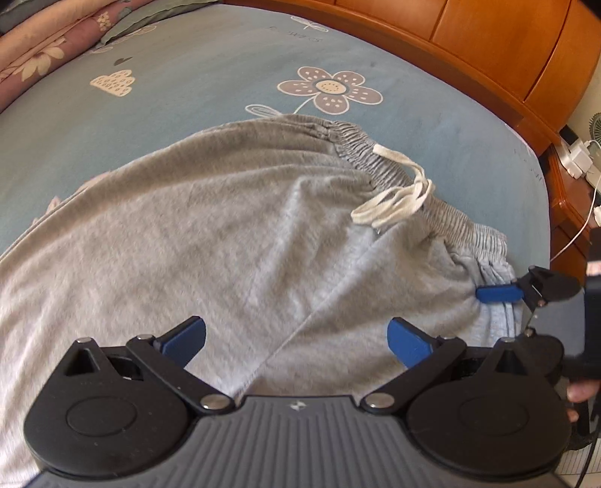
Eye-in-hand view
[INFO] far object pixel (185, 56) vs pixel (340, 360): Pixel (185, 56)
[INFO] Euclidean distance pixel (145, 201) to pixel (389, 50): 63.6 cm
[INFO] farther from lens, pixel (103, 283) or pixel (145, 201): Pixel (145, 201)
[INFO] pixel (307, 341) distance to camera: 19.6 cm
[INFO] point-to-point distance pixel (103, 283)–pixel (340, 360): 20.2 cm
